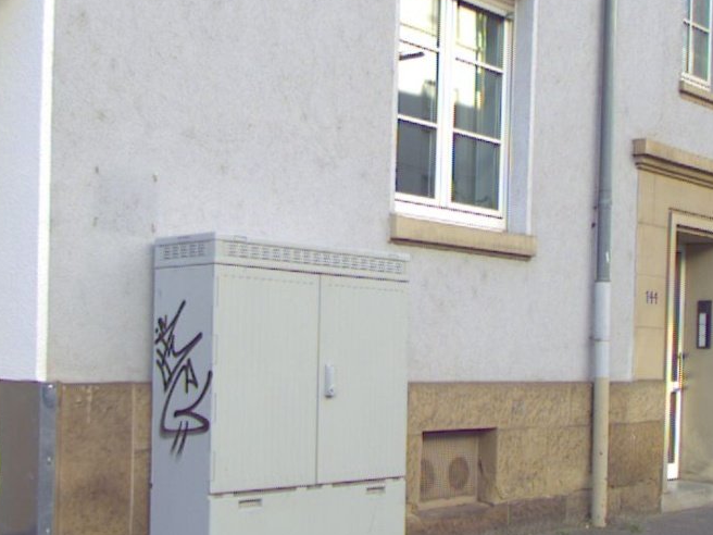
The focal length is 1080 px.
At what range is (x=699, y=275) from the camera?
10455mm

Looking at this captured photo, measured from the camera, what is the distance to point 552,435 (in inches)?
314

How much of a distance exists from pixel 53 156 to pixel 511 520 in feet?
13.6

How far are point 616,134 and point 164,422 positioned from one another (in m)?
4.70

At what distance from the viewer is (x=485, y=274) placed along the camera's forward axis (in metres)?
7.48

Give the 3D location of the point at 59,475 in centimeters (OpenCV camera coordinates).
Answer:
(-140, 94, 498)

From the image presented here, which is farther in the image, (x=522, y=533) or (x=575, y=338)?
(x=575, y=338)

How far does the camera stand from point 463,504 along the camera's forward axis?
7349 mm

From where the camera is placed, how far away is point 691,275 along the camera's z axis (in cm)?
1050

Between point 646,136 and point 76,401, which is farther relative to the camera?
point 646,136

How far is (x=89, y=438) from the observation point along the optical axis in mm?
5134

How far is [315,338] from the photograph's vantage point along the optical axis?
18.1ft

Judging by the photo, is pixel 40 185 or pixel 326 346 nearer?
pixel 40 185

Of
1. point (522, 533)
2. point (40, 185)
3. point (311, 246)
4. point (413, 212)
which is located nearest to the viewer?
point (40, 185)

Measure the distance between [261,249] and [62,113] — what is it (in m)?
1.12

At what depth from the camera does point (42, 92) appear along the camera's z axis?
508 cm

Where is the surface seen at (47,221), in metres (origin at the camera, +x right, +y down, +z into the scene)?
(-1.46, -0.21, 5.08)

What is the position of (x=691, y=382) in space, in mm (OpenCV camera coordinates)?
(3187, 1064, 10385)

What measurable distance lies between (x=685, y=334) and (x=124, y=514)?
22.1 feet

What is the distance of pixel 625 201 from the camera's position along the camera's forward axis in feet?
29.0

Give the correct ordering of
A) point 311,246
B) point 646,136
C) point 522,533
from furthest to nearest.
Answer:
point 646,136
point 522,533
point 311,246

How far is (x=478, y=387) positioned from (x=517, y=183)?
5.06 ft

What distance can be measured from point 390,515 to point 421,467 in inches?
39.8
